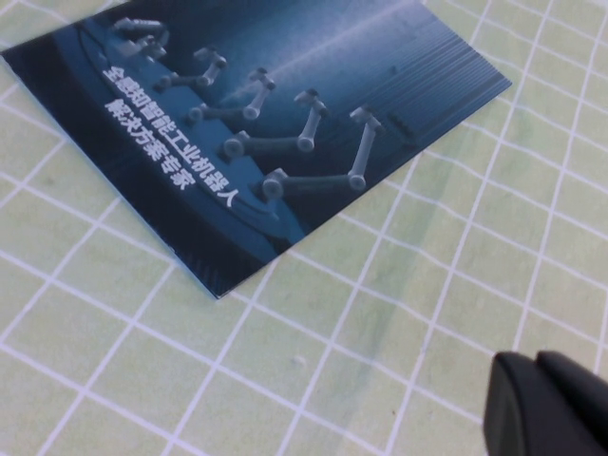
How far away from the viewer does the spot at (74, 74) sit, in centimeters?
roughly 36.2 cm
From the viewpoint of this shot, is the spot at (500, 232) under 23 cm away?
no
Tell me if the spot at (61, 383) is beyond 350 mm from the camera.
no
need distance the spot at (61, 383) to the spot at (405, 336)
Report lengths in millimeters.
roughly 178 mm
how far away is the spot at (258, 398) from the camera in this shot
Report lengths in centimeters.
roughly 28.6 cm
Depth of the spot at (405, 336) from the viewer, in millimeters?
roughly 318 mm
